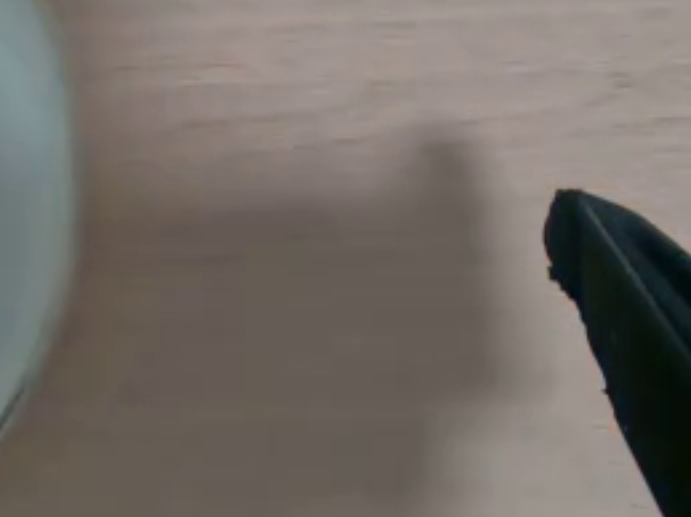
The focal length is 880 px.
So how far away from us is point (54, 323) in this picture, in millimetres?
153
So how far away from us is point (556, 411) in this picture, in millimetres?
154
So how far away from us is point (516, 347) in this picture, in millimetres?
157
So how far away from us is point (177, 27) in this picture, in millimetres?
175
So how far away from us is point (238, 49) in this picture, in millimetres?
174
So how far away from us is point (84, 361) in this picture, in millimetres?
152
